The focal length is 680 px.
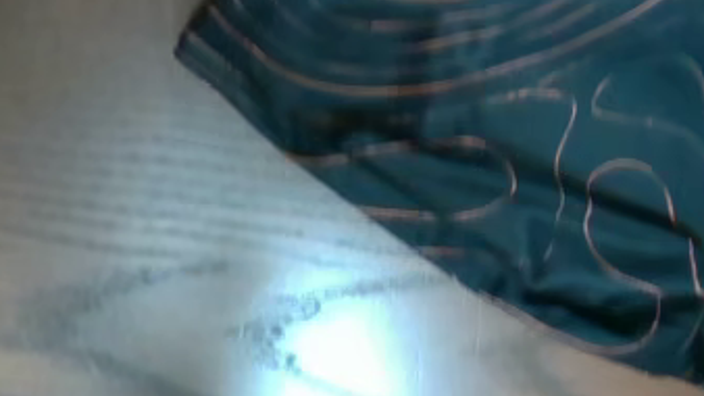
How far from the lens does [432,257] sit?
0.28 meters

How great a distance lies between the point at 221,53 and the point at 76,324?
127 millimetres

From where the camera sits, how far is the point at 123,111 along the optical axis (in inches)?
9.60

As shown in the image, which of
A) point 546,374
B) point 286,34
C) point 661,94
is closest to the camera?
point 286,34

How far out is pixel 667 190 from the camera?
0.905 ft

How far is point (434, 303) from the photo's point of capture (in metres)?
0.28

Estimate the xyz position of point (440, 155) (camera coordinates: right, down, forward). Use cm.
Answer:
(3.3, -1.6, 26.2)

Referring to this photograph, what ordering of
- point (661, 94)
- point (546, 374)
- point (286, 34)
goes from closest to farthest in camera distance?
point (286, 34), point (661, 94), point (546, 374)

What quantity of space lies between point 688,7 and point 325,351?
0.19 metres

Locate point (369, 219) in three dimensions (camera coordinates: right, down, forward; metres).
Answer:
(0.006, 0.009, 0.267)

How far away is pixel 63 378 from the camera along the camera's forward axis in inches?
10.87

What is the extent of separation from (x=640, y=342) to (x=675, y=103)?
102mm

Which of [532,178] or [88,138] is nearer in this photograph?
[88,138]

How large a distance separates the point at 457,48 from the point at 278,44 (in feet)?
0.21

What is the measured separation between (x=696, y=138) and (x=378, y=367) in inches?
6.04

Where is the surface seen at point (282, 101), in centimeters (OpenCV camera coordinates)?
(-2.6, -3.5, 24.9)

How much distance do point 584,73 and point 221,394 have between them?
0.19 m

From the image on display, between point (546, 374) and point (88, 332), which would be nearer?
point (88, 332)

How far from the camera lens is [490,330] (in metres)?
0.29

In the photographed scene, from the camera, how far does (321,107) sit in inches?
9.88

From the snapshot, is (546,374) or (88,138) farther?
(546,374)

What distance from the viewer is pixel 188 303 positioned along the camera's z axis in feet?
0.89

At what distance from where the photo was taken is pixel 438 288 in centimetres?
28.0
